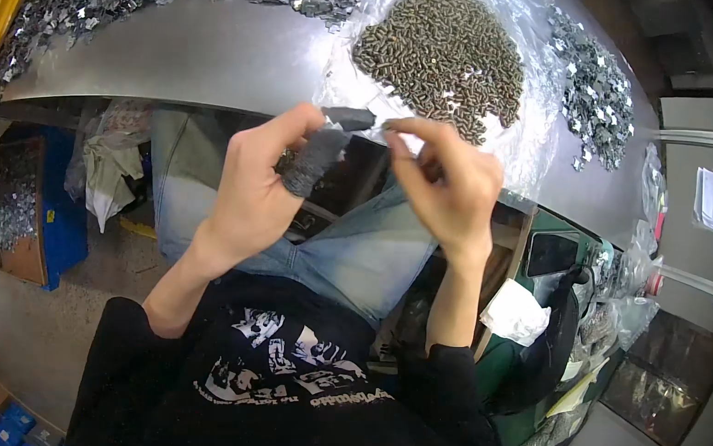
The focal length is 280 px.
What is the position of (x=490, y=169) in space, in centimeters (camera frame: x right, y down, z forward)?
(10.1, -4.0, 19.2)

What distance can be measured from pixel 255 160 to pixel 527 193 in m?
0.370

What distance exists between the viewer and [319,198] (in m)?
1.081

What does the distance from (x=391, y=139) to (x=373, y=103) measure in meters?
0.105

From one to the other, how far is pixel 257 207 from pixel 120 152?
1.967 ft

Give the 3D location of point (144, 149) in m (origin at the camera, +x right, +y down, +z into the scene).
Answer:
(-0.517, -0.187, 0.533)

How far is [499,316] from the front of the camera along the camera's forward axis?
398mm

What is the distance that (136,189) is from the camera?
57.0 centimetres

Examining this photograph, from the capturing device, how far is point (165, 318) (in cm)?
25.1

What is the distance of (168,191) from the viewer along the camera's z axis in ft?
1.274

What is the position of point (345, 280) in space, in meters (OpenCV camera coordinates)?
(-0.019, 0.102, 0.496)

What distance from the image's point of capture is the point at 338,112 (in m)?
0.206

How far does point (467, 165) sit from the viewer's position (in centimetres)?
18.4

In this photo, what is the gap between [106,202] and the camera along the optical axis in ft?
1.489

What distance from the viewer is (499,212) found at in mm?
538
